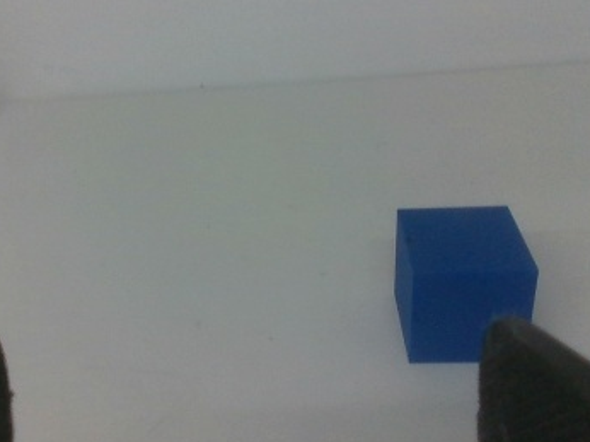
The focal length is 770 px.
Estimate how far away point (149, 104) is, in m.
0.619
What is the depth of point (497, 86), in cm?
58.8
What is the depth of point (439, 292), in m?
0.315
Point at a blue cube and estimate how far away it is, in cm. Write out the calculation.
Position in the image: (468, 268)
Endpoints: (466, 209), (466, 360)
Span in the image = 360 - 209 = 151 px
True span ~ 6.6 cm
Depth = focal length * true span / span in the image = 770 * 6.6 / 151 = 33.7 cm
